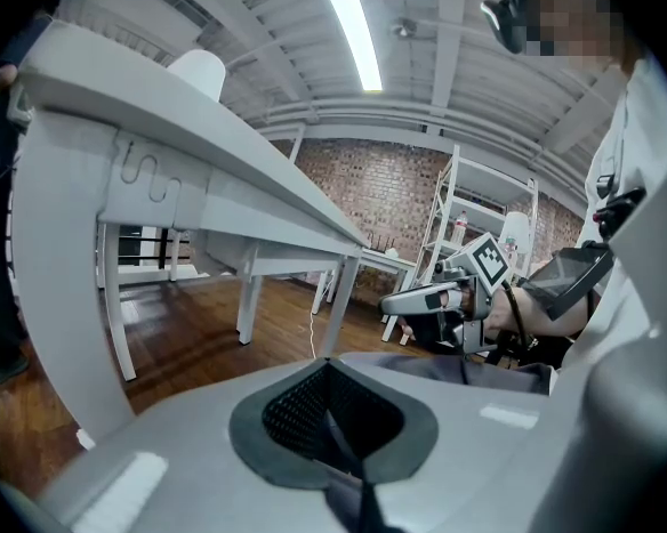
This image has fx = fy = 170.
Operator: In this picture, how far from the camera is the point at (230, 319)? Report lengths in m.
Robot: Maybe 1.131 m.
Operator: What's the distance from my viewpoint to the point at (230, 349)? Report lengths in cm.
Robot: Roughly 83.7 cm from the viewpoint.
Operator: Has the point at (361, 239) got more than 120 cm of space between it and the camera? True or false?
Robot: False
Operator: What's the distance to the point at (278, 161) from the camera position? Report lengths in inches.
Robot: It's roughly 5.0 in from the lens.
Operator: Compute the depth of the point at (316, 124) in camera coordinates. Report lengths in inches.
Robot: 95.8 in.
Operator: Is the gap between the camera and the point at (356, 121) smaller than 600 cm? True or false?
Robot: True
